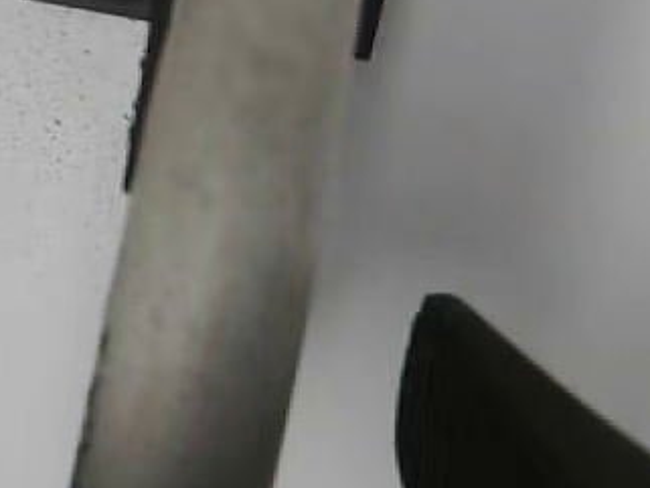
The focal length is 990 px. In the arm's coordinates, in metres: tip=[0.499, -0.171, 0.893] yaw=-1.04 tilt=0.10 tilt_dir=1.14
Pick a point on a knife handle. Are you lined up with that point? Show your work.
Knife handle: at (223, 217)
Going straight down, the gripper lands at: (186, 386)
Error right in the picture: about 0.004 m
Error up in the picture: about 0.035 m
Picture right, in the arm's axes = (cos(yaw), sin(yaw)) = (cos(-1.04), sin(-1.04)) = (0.506, -0.862)
Picture up, in the arm's axes = (-sin(yaw), cos(yaw)) = (0.862, 0.506)
Move = error right * picture right + error up * picture up = 0.004 * (0.506, -0.862) + 0.035 * (0.862, 0.506) = (0.032, 0.014) m
New position = tip + move = (0.499, -0.171) + (0.032, 0.014) = (0.531, -0.157) m
Length of the move = sqrt(0.032^2 + 0.014^2) = 0.035 m
Lined up (within 0.02 m)? 0.035 >= 0.02, so no
